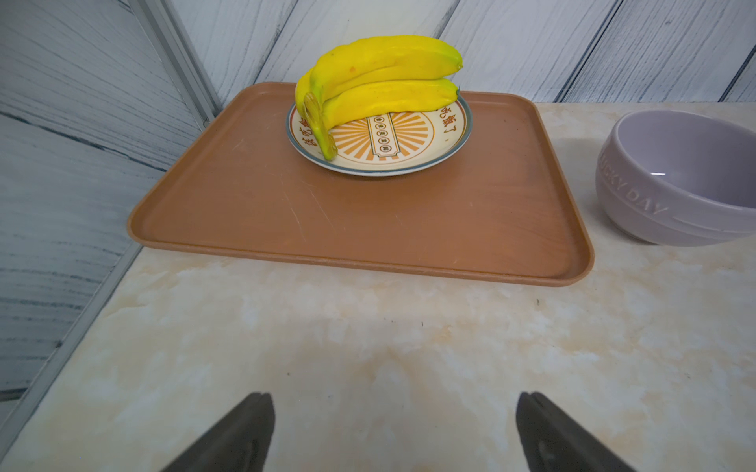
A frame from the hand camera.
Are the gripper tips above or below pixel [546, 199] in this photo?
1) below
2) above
1

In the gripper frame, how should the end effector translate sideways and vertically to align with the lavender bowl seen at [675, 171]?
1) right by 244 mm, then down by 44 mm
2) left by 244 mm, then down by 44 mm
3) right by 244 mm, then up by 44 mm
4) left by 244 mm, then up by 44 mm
3

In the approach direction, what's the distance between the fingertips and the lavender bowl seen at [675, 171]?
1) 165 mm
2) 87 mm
1

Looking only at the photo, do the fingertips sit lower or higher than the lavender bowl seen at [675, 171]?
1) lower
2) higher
1

